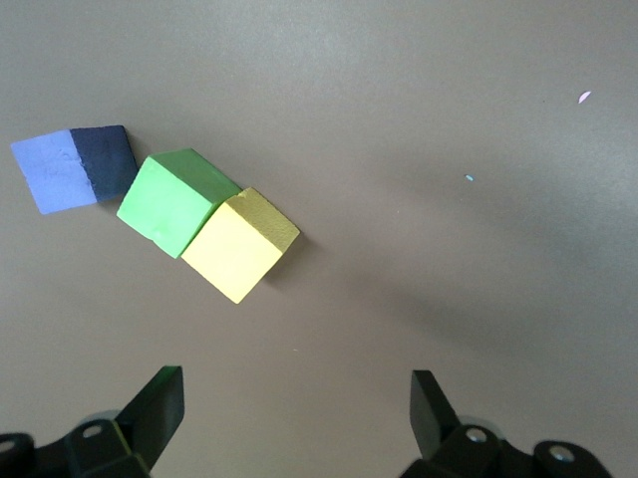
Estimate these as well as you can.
estimated 3D distance, the blue cube located at (75,168) to the green cube located at (175,199) - 87 mm
estimated 3D distance, the spot at pixel (156,353) to the yellow block located at (239,245) - 216 mm
estimated 3D distance, the spot at pixel (328,225) to the spot at pixel (615,276) - 234 mm
estimated 3D distance, the spot at pixel (11,215) to the spot at pixel (426,442) - 461 mm
estimated 3D distance, the spot at pixel (109,70) to the spot at pixel (459,143) - 298 mm
camera depth of the spot at pixel (11,215) - 400 mm
camera depth of the blue cube located at (75,168) - 299 mm
front-most of the spot at pixel (426,442), the green cube located at (175,199) - The spot at pixel (426,442)
